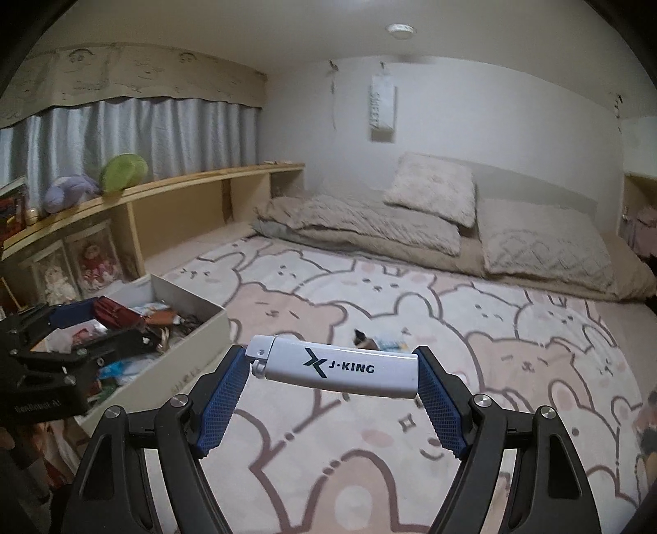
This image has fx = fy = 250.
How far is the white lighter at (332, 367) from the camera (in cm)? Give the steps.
True size ≈ 1.9 cm
Opposite edges: (329, 391), (335, 346)
Size in the image = sqrt((335 - 329)^2 + (391 - 346)^2) = 45 px
Depth = focal length * true size / size in the image = 250 * 1.9 / 45 = 10.6 cm
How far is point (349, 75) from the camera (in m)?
1.011
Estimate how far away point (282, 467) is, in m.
0.260
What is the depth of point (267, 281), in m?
0.734
